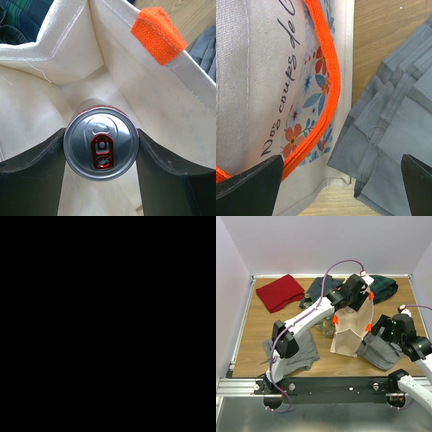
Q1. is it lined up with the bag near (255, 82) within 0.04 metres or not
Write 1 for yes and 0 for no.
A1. 0

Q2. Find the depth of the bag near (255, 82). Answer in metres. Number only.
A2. 0.129

